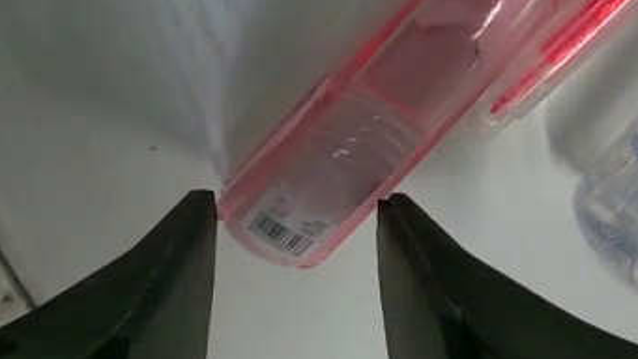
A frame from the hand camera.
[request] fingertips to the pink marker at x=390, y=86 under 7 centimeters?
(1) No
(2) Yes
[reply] 2
